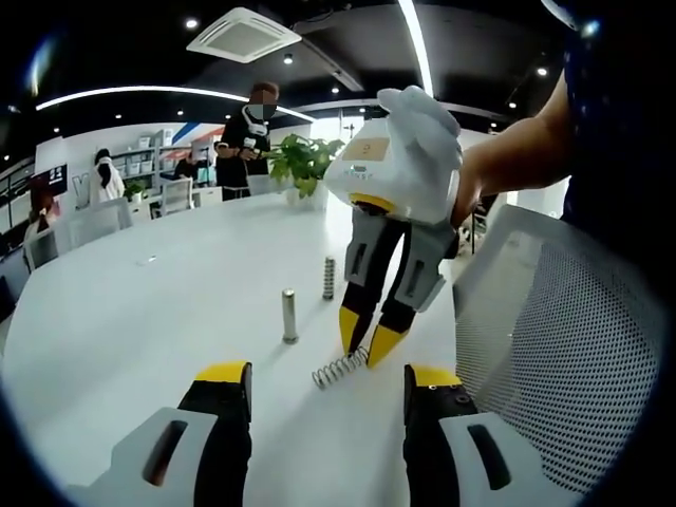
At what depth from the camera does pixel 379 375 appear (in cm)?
18.2

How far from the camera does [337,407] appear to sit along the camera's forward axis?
0.493 feet

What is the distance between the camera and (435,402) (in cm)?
6.8

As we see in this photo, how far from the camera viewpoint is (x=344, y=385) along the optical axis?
0.172 metres

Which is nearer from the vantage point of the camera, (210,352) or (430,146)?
(430,146)

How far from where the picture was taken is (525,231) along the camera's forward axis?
22.2cm

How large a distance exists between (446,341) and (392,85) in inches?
216.32

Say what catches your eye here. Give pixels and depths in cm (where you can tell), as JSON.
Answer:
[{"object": "bare metal pin", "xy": [287, 315], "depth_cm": 20.3}, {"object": "mesh-backed chair", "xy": [549, 338]}]

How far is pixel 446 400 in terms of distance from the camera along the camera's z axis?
0.223ft

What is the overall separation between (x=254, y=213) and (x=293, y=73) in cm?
440.6

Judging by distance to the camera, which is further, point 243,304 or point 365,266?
point 243,304

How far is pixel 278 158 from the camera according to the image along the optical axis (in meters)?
0.816

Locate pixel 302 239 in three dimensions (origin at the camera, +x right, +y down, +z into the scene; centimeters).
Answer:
(-7.7, -5.6, 54.7)

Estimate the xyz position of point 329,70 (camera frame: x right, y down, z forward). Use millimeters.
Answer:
(-99, -3778, 3219)

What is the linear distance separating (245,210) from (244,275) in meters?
0.657

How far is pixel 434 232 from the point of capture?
14.5cm

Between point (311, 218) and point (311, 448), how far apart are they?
28.90 inches
